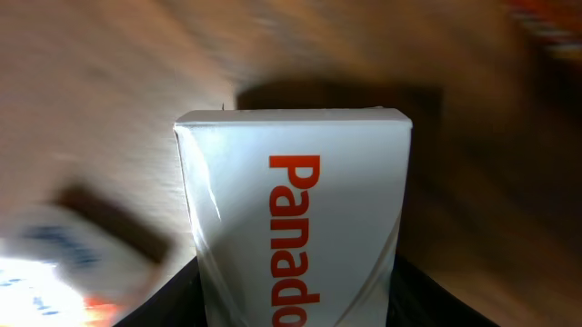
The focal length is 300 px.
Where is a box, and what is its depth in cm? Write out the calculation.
Location: (294, 173)
Edges: (190, 219), (399, 216)
Size in the image = sqrt((399 - 190)^2 + (219 - 216)^2) = 209 px
Physical size: about 4.9 cm
Distance = focal length * physical size / size in the image = 300 * 4.9 / 209 = 7.0 cm
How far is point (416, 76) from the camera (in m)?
0.080
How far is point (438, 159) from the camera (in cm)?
8.5
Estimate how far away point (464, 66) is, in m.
0.077
